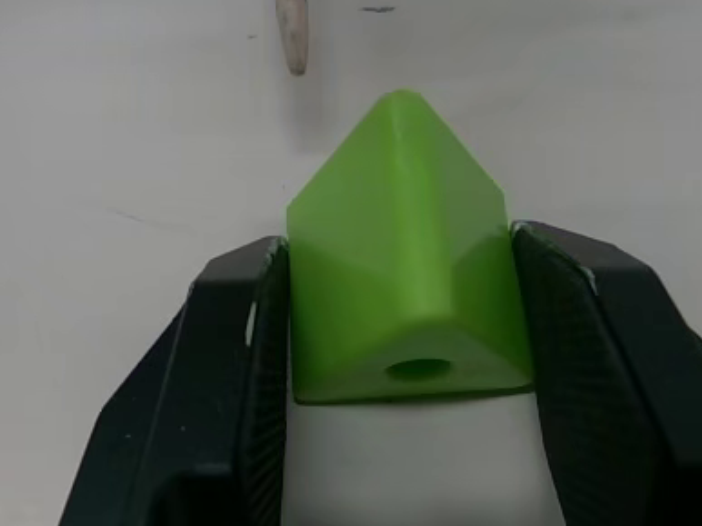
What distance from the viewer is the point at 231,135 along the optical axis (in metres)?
0.11

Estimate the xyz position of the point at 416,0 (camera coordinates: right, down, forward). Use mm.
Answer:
(11, -45, 120)

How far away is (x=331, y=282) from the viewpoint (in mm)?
88

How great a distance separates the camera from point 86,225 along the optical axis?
10.3 centimetres

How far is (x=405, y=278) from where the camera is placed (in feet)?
0.25

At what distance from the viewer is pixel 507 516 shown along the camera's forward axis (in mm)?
88

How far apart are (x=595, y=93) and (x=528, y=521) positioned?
0.07m

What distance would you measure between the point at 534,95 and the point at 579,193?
19 mm

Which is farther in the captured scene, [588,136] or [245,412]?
[588,136]

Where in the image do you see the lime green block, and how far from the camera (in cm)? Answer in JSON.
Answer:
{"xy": [401, 258], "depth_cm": 7.8}

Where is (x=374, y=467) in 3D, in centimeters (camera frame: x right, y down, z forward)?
(0.3, 2.5, 9.1)

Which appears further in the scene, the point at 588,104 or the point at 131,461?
the point at 588,104

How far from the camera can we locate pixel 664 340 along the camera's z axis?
0.222ft

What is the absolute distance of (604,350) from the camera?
0.224 ft

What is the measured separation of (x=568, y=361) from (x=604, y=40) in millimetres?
66

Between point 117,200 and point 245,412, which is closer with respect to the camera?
point 245,412

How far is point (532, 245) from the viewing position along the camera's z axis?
8.9 cm

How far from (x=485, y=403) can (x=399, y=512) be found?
0.057ft
